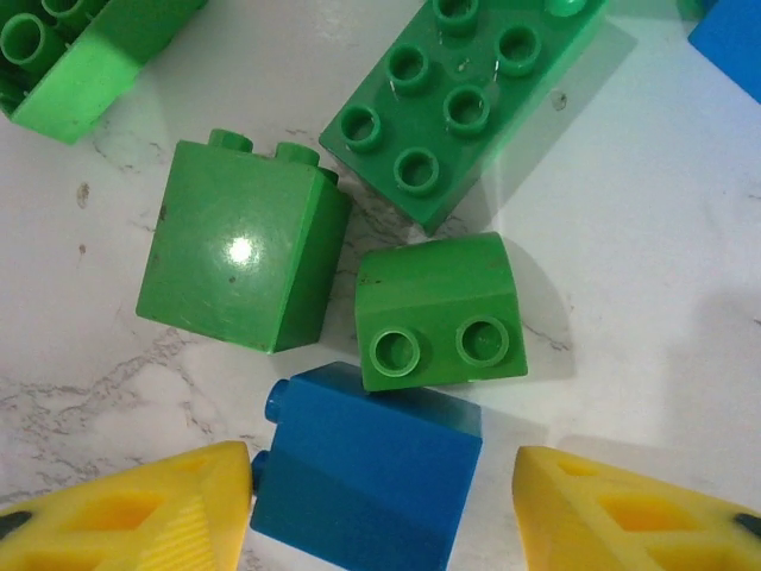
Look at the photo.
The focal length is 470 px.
Q: If we want the gripper closer to the tall green brick near [238, 244], do we nudge it right or left?
A: left
Q: Which of these two is farther away from the gripper's fingertips: the small sloped green brick near [439, 315] or the long green brick near [464, 95]?
A: long green brick
Q: Reply with right or left: which side of the blue brick near [362, 470] is the tall green brick near [238, 244] on in the image?
A: left
Q: Toward the long green brick near [464, 95] in the image: is the blue brick near [362, 470] moved up or down?
A: up
Q: Moving the gripper 2 in ahead, are its fingertips carried past the tall green brick near [238, 244]?
A: Yes
